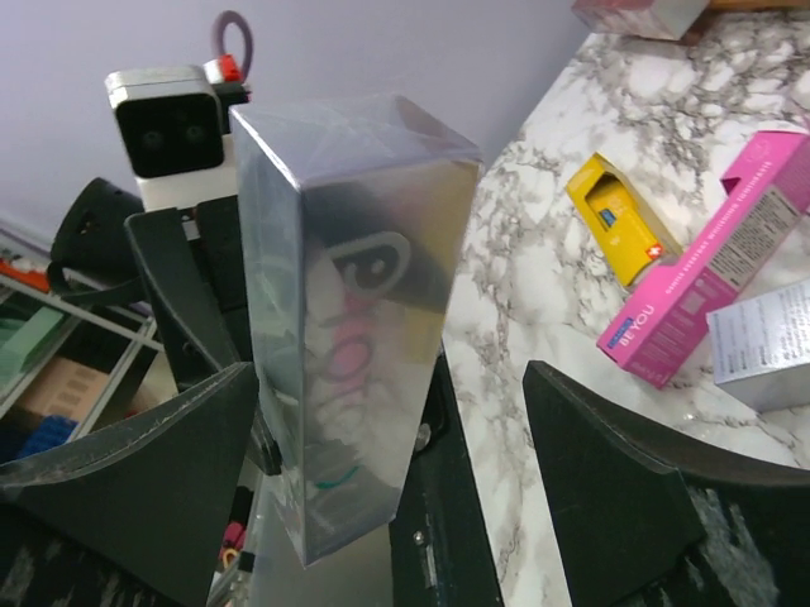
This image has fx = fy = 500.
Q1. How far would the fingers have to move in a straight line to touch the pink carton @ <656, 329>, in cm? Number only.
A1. 20.7

